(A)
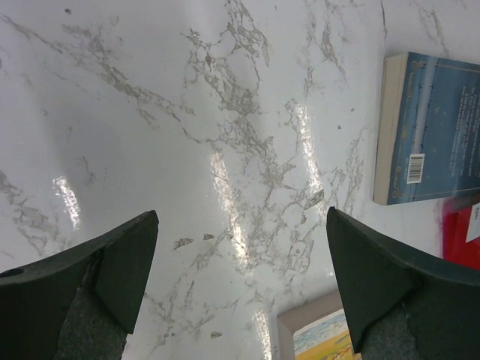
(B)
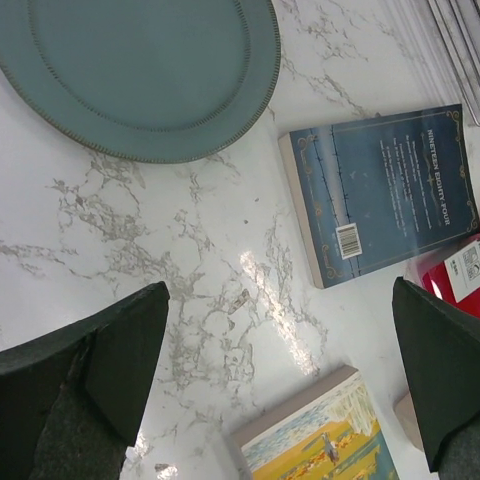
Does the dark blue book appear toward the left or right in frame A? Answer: Right
